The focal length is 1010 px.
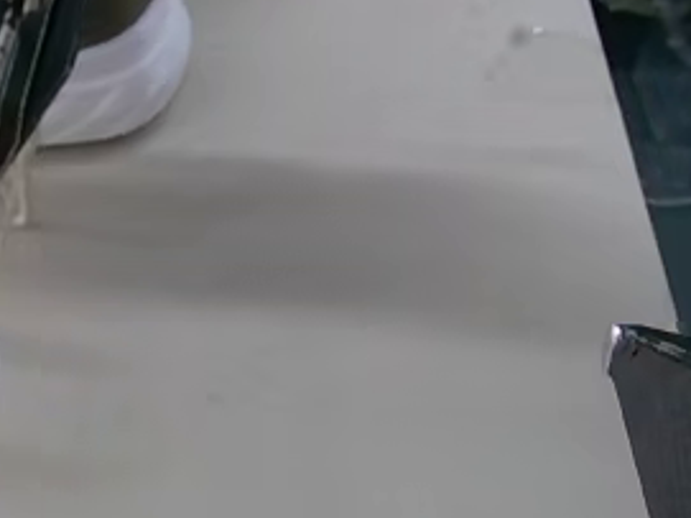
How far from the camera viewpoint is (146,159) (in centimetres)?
38.4

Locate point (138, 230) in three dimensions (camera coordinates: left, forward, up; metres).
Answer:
(0.074, 0.355, 0.010)

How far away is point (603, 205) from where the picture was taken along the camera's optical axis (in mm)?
406

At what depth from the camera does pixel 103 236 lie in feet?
1.15

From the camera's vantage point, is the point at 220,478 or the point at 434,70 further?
the point at 434,70

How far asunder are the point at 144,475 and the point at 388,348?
93mm

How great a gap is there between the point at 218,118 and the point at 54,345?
0.14 metres

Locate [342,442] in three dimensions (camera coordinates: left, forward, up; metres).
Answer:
(0.001, 0.302, -0.055)

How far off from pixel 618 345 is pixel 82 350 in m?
0.24

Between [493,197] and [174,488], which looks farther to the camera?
[493,197]

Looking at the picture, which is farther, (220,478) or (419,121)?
(419,121)

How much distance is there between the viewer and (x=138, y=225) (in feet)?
1.17

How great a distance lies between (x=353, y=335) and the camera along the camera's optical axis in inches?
13.16

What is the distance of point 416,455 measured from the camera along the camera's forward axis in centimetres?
30.2

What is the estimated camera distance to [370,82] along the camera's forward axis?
0.44 meters

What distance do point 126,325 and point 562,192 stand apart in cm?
18.4

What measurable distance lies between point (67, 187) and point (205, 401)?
0.11 metres

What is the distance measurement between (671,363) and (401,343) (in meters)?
0.24

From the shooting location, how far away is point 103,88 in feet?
1.23

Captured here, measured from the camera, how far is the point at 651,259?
0.39 meters

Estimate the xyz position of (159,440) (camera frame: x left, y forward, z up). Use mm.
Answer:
(55, 291, -53)
